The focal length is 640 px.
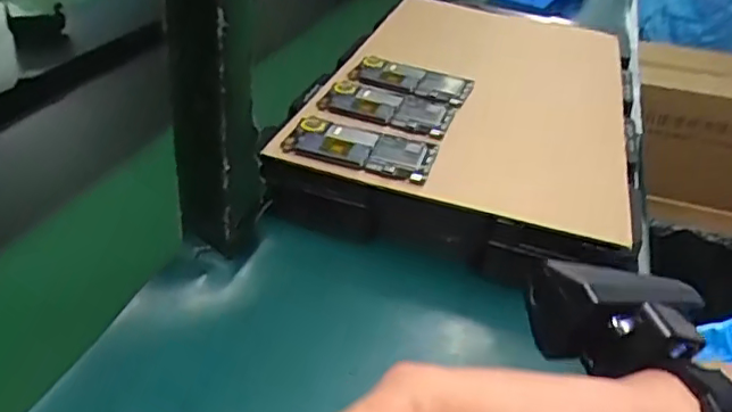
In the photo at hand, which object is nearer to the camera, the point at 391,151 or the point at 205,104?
the point at 205,104

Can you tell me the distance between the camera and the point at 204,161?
0.442m

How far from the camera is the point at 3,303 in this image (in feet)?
1.821

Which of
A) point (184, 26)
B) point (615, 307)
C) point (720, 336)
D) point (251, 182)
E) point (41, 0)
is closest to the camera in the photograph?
point (615, 307)

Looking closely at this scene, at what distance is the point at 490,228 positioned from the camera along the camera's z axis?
1.635 feet

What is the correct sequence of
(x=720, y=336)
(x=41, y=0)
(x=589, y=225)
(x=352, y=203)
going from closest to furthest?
1. (x=720, y=336)
2. (x=352, y=203)
3. (x=41, y=0)
4. (x=589, y=225)

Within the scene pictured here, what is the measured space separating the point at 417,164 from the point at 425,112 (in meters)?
0.104

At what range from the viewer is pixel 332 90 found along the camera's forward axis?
0.624 meters

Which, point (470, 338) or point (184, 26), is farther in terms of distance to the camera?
point (470, 338)

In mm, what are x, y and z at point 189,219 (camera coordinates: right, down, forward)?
(-131, 10, 474)

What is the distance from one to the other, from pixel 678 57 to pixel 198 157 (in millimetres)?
1251

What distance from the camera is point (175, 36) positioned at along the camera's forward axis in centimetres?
38.9

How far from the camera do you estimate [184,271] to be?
465 millimetres

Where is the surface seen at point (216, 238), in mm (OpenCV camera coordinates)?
(-111, 24, 477)

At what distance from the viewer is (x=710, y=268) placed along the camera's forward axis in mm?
1013

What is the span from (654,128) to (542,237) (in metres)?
1.131

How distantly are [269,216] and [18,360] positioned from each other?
0.256 metres

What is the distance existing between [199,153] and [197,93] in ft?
0.157

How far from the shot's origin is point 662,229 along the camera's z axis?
1.065m

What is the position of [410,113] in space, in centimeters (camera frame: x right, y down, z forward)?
(4.3, -8.9, 61.2)

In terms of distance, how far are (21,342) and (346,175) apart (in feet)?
1.053

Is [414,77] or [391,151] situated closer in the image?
[391,151]

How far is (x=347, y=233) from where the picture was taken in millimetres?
536
